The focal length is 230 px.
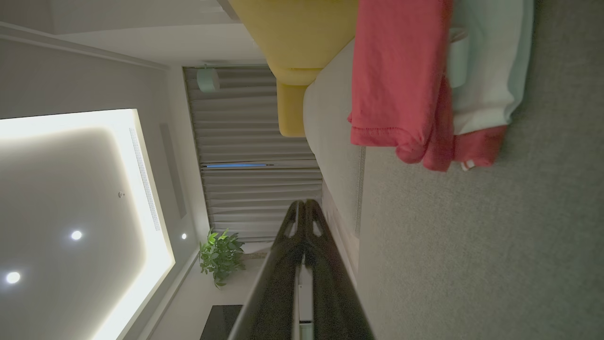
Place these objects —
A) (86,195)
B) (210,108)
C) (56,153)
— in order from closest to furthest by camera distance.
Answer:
(56,153) → (86,195) → (210,108)

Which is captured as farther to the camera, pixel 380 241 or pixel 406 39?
pixel 380 241

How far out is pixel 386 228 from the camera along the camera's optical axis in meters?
0.286

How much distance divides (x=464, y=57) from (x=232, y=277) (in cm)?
382.2

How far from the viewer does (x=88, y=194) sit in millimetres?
2197

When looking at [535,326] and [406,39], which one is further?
[406,39]

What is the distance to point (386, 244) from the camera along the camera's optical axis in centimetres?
28.4

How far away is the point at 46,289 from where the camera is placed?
154.8cm

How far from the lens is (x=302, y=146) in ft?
12.229

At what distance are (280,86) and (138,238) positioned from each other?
8.301 feet

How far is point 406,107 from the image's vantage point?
0.560ft

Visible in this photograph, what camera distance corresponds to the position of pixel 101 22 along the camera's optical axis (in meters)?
1.492

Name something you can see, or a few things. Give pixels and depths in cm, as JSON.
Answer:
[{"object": "garment", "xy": [401, 80], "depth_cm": 16.4}]

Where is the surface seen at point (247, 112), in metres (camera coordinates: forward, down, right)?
(3.538, -1.162, -0.837)

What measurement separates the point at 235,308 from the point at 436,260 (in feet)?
10.321

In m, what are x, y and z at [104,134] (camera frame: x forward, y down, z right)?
(2.374, -0.566, -2.072)

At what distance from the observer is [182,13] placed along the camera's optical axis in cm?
149.2

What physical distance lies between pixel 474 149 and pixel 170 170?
3.975m
